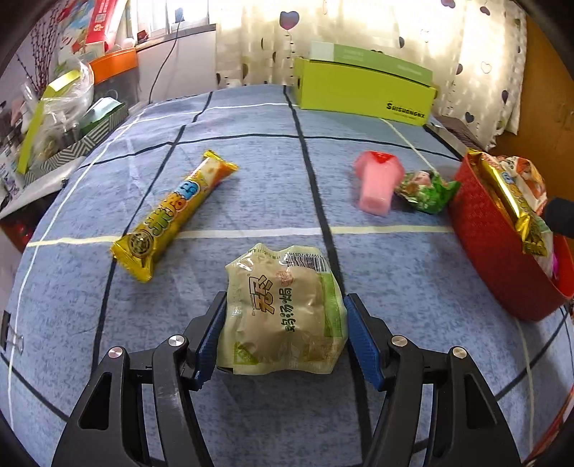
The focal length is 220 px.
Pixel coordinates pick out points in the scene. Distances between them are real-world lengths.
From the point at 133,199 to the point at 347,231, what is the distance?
0.635 ft

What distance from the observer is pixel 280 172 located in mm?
197

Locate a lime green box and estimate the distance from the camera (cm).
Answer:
(362, 90), 29.6 cm

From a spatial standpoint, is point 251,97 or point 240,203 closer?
point 240,203

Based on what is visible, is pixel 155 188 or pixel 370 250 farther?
pixel 155 188

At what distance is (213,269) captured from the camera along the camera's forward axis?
5.18 inches

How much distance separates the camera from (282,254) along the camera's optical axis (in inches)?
4.64

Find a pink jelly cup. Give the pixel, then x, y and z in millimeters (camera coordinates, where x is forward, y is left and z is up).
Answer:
(377, 183), at (154, -70, 44)

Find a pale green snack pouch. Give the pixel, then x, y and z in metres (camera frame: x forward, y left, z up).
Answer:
[283, 309], at (0.095, 0.001, -0.030)

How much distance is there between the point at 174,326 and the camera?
10.7 centimetres

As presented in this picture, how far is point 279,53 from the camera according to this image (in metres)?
0.452

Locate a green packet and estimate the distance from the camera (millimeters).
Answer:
(425, 190), 145 millimeters

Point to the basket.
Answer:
(495, 259)

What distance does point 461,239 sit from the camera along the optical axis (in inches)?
5.94

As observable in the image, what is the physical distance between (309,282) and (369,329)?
37 mm

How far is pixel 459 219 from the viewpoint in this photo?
0.505 ft

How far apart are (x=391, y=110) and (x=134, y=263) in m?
0.440

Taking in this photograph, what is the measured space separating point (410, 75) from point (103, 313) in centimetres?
50.9

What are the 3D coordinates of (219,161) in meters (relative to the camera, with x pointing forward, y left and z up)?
(0.181, 0.059, 0.071)

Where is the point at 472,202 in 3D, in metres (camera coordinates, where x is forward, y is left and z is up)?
(0.134, -0.158, 0.032)

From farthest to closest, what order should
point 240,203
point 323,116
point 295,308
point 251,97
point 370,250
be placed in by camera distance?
point 251,97
point 323,116
point 240,203
point 370,250
point 295,308

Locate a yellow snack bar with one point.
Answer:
[172, 216]

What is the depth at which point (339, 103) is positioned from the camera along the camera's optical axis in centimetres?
32.0
